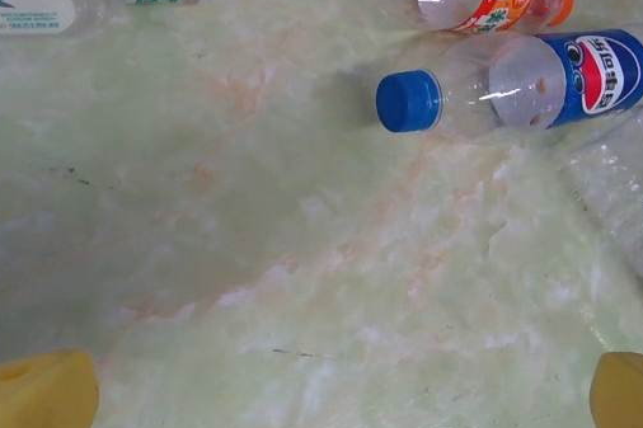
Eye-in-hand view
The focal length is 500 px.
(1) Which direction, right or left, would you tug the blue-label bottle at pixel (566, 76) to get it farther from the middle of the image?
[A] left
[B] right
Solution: B
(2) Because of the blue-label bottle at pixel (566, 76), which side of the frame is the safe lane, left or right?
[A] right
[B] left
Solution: B
